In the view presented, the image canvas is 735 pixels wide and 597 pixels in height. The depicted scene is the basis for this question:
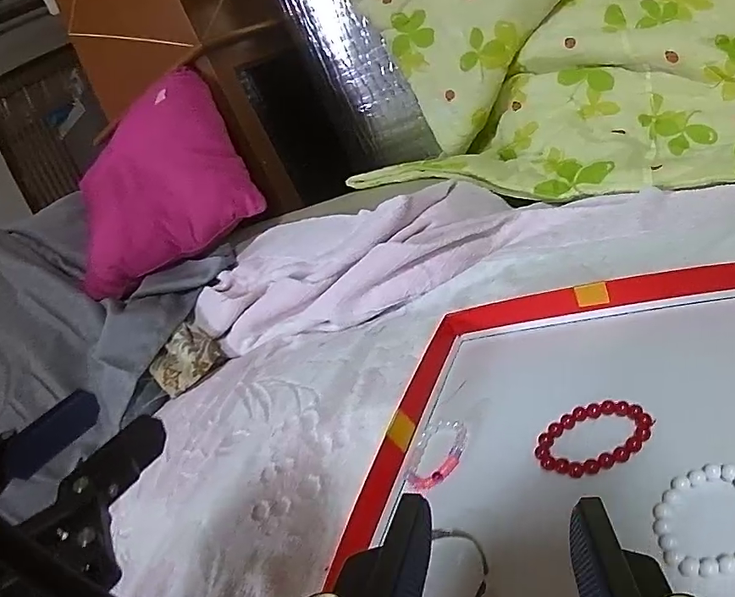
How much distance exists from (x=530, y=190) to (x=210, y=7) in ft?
2.541

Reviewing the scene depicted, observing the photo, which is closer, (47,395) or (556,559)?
(556,559)

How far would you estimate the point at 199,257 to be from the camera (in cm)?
90.7

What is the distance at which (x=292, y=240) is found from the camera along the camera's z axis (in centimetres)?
78.7

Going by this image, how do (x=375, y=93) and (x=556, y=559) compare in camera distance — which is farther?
(x=375, y=93)

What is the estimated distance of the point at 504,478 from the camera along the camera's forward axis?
0.297 meters

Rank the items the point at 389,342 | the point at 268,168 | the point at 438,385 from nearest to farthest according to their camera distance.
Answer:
1. the point at 438,385
2. the point at 389,342
3. the point at 268,168

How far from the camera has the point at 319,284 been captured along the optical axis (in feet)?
2.164

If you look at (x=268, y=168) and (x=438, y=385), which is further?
(x=268, y=168)

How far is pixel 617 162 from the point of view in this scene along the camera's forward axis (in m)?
0.604

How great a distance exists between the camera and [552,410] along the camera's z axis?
32.2 cm

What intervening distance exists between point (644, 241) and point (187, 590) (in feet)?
1.726

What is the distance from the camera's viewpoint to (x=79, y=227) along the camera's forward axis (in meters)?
1.020

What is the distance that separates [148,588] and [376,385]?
0.288m

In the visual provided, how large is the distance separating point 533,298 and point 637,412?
14.5cm

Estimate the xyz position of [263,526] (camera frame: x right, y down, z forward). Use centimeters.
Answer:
(-9.0, 17.5, 38.2)

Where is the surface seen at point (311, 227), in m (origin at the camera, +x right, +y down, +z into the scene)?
(-0.087, -0.107, 0.783)

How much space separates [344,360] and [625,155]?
0.444 meters

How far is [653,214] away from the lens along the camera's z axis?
49.0 centimetres

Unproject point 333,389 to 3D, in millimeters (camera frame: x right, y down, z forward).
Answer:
(-34, 86, 491)

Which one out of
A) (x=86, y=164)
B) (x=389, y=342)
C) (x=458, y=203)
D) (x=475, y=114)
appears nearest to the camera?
(x=389, y=342)

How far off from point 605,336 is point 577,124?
0.475 metres

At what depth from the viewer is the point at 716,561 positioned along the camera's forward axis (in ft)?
0.580
